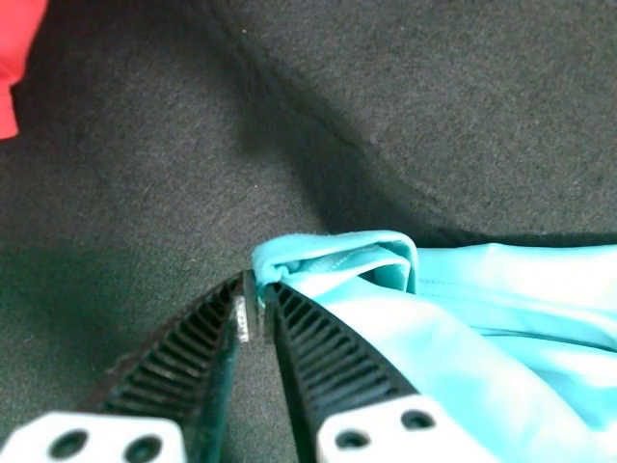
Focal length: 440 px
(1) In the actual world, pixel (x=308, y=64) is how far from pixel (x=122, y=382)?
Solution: As the crow flies, pixel (x=308, y=64) to pixel (x=122, y=382) is 0.155 metres.
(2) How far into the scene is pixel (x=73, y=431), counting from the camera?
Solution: Seen from the camera, pixel (x=73, y=431) lies at a depth of 0.071 metres.
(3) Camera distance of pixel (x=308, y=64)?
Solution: In camera coordinates, pixel (x=308, y=64) has a depth of 0.194 metres.
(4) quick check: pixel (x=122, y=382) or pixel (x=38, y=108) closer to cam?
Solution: In this photo, of pixel (x=122, y=382) and pixel (x=38, y=108), the one closer to the camera is pixel (x=122, y=382).
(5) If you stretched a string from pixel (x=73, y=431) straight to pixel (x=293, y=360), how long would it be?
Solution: As the crow flies, pixel (x=73, y=431) to pixel (x=293, y=360) is 0.042 metres.
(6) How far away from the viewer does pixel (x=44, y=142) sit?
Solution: The camera's distance to pixel (x=44, y=142) comes out to 0.213 metres.
